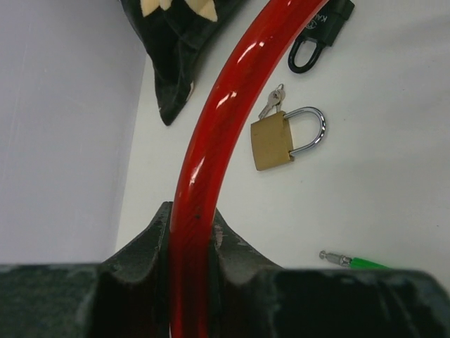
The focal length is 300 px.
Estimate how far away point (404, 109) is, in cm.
28.9
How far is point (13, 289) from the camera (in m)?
0.033
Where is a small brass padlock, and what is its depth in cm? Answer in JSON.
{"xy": [275, 153], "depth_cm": 37.7}
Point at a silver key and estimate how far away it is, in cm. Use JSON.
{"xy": [277, 95], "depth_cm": 40.1}
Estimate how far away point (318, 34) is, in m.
0.344
